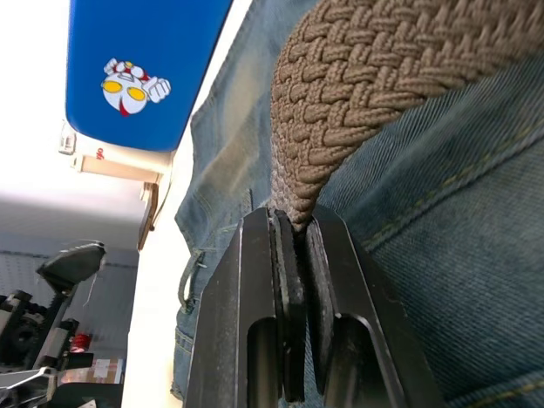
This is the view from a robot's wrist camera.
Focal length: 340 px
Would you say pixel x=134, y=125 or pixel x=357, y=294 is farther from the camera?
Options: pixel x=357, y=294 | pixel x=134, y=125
pixel x=134, y=125
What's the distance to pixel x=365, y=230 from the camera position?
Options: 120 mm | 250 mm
120 mm
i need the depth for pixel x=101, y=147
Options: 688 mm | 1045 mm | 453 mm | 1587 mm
688 mm
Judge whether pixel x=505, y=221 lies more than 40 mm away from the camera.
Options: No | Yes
Yes
